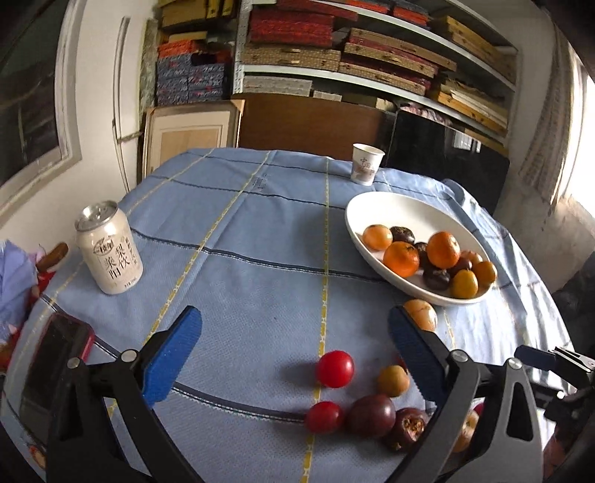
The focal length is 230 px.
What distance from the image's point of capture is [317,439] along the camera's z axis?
0.124 metres

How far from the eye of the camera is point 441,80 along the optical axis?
3.182 ft

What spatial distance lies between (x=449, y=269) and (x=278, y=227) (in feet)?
0.803

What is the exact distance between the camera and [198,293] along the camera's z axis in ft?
0.725

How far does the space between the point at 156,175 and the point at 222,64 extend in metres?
1.126

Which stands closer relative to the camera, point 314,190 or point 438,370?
point 438,370

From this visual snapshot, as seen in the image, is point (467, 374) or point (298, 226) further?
point (298, 226)

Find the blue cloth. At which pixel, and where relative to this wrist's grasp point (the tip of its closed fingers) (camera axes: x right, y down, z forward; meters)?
(242,237), offset (-0.069, -0.045, 0.167)

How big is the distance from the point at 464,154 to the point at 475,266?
128.7 cm

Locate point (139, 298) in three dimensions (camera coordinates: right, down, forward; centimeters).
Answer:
(-16.6, 5.7, 20.0)

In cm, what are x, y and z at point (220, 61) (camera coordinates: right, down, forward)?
(-46.7, -115.7, 104.5)

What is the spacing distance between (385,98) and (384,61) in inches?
10.42

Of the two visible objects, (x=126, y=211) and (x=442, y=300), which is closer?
(x=442, y=300)

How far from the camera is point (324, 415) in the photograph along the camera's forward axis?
125mm

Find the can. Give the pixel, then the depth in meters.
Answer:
[109, 248], 0.165 meters

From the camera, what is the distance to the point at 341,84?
3.602ft

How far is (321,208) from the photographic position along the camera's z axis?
38.3 cm

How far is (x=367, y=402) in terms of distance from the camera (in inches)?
4.96

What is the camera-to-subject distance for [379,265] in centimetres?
23.3
